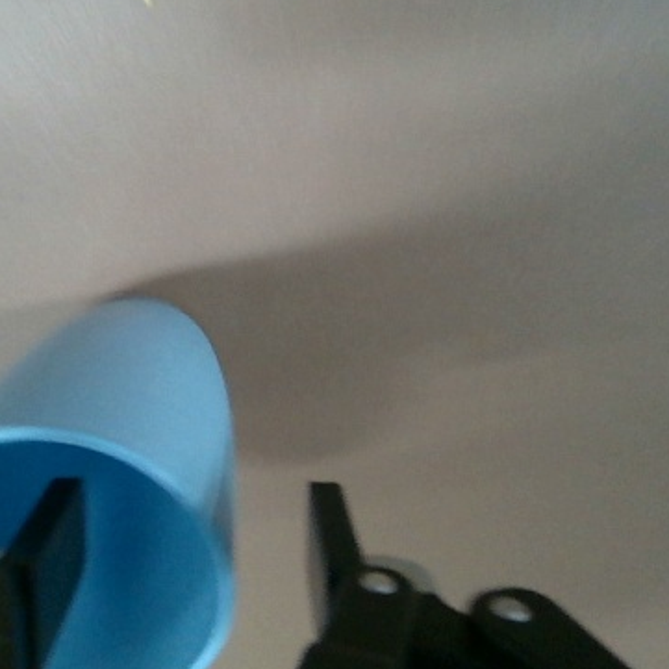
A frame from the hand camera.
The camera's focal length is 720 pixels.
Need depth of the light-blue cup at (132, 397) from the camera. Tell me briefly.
Roughly 6.3 inches from the viewpoint.
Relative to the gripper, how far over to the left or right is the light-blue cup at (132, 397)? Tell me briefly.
Should be 0.5 inches left.
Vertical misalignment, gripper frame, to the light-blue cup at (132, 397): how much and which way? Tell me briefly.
I'd say 1.4 inches up.
